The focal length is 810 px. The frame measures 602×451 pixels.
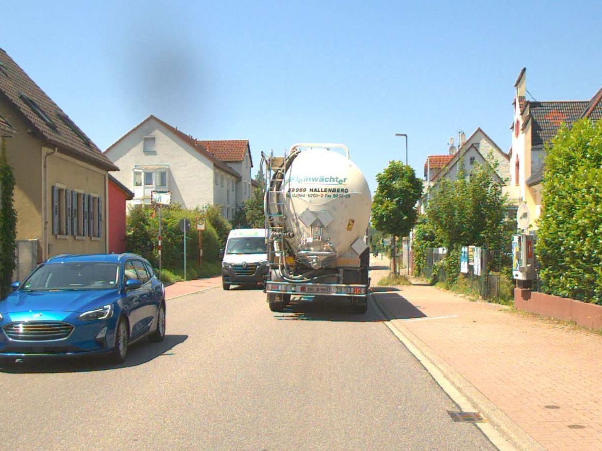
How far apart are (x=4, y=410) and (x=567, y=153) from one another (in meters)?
12.3

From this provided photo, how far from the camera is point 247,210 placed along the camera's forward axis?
7118 centimetres

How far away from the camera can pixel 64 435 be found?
270 inches

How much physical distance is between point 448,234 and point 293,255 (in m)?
14.6

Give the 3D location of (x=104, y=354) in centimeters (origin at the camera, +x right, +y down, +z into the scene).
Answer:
(-273, 171, 1130)

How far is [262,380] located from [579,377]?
3.76 metres

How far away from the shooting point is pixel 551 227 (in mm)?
16958

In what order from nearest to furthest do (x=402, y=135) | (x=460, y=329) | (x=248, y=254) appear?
1. (x=460, y=329)
2. (x=248, y=254)
3. (x=402, y=135)

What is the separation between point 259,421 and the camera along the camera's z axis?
7421 millimetres

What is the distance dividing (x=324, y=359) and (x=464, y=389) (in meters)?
2.96

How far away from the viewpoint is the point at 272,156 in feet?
60.7

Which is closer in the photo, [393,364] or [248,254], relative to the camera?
[393,364]

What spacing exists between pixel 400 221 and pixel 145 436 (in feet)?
93.5

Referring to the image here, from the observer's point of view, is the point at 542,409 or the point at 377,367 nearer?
the point at 542,409

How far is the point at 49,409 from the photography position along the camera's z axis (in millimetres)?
8173

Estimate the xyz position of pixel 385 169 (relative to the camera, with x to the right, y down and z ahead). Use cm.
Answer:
(364, -229, 3522)

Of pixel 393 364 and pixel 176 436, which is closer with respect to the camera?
pixel 176 436

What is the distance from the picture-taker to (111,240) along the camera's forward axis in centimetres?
3657

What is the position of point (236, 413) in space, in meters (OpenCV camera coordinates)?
(-0.62, 1.73, 7.80)

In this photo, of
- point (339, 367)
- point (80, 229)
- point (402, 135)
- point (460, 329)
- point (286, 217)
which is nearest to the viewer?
point (339, 367)

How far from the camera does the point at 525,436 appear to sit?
6.71m

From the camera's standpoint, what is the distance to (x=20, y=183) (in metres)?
26.3

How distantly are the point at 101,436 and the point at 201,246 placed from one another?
36418 mm
